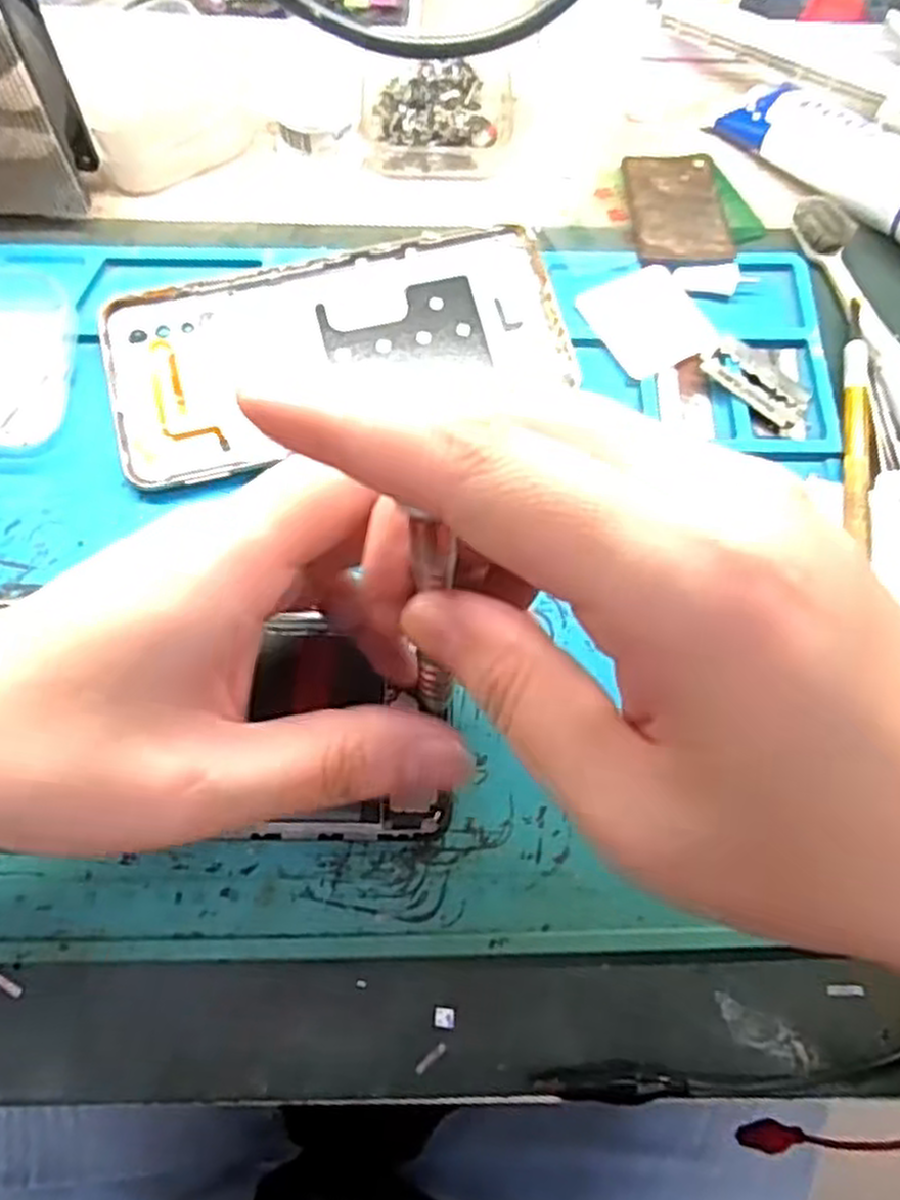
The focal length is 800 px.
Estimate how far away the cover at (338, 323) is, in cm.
28.9
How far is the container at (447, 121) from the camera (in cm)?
33.4
